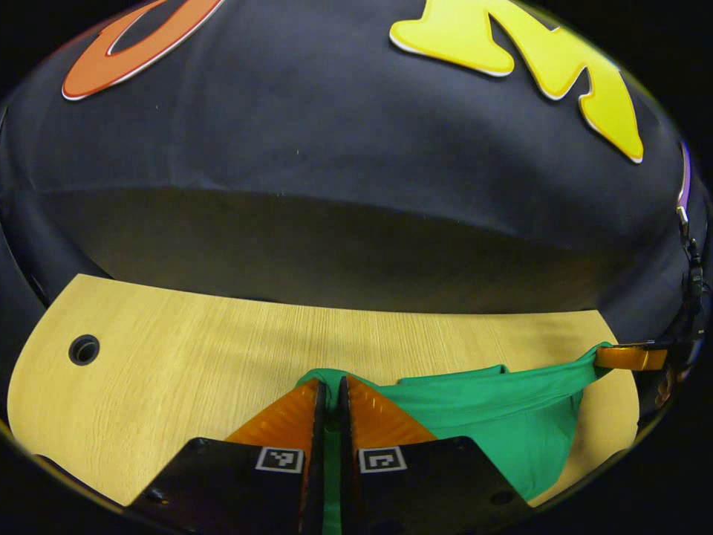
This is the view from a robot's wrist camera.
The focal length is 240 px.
The depth of point (x=503, y=158) is 185 millimetres.
Of the two, point (x=516, y=246) and point (x=270, y=419), the farther is point (x=516, y=246).
Point (x=503, y=158) lies at a distance from point (x=516, y=246) of about 125 millimetres.
The distance from point (x=515, y=267) to point (x=517, y=157) is 165 millimetres.
Relative to the camera, point (x=517, y=157) sits at a depth of 178 millimetres.
The distance from the camera to point (x=537, y=342) is 275 millimetres.
Along the camera's viewing axis, point (x=515, y=267) is 271 millimetres out.
